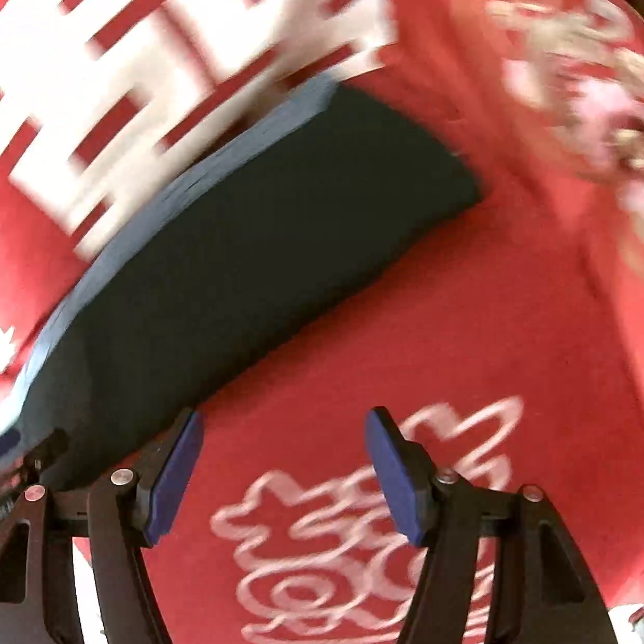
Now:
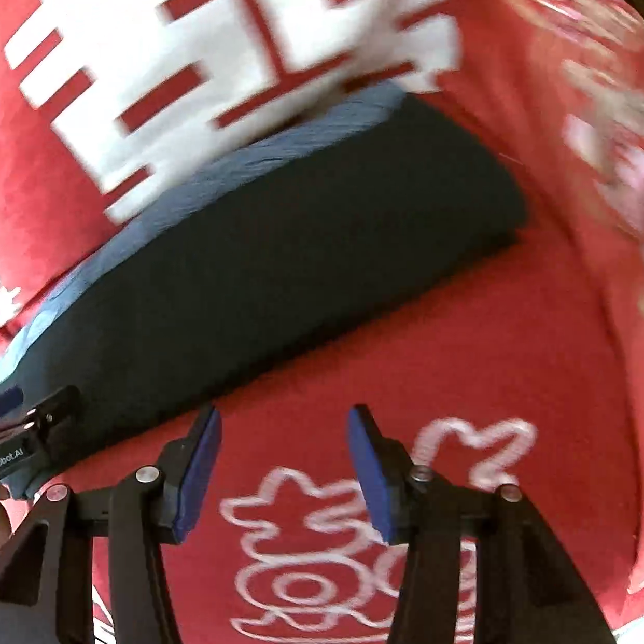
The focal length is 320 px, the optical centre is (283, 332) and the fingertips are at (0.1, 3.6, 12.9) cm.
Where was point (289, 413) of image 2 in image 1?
[269, 415]
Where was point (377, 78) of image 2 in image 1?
[317, 67]
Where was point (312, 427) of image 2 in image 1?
[294, 427]
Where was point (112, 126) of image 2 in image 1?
[66, 166]
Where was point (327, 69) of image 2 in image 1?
[260, 68]
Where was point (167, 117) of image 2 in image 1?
[116, 147]
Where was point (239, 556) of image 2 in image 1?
[237, 564]
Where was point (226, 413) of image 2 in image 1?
[207, 417]
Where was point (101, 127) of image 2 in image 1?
[56, 169]
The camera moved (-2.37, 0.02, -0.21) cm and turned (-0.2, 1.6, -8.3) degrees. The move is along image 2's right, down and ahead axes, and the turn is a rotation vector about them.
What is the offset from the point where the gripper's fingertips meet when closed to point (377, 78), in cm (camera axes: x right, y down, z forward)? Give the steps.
In image 1: (317, 67)
Lens distortion: too large to triangulate
Estimated depth ≈ 19.5 cm
Right of the camera ≈ 7.8 cm
Down from the camera ≈ -21.2 cm
Offset = (right, down, depth) - fingertips = (7.8, -21.2, 19.5) - (0.1, 3.6, 12.9) = (7.7, -24.8, 6.6) cm
Between the fingers? no
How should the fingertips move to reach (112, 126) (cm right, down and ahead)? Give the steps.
In image 1: (66, 166)
Lens distortion: too large to triangulate
Estimated depth ≈ 18.1 cm
Right of the camera ≈ -13.1 cm
Down from the camera ≈ -15.7 cm
Offset = (right, down, depth) - fingertips = (-13.1, -15.7, 18.1) - (0.1, 3.6, 12.9) = (-13.2, -19.3, 5.2) cm
Between the fingers? no
